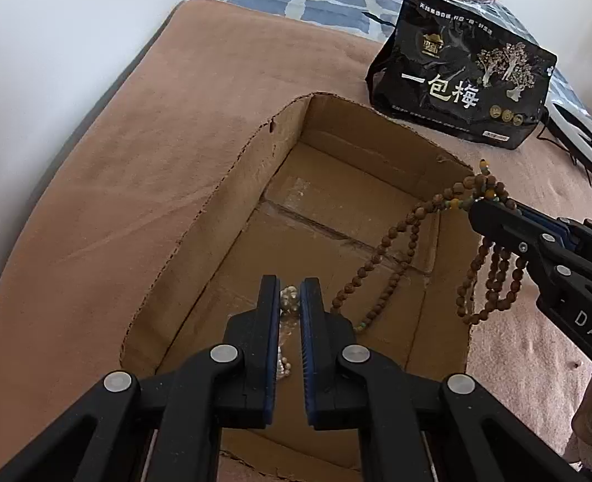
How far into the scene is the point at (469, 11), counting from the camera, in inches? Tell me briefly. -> 11.0 in, roughly.
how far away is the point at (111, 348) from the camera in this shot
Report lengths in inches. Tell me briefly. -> That's 7.8 in.
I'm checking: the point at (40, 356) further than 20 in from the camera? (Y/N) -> N
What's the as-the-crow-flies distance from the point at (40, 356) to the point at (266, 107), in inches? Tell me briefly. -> roughly 12.3 in
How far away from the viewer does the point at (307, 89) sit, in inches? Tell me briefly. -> Depth: 14.5 in.
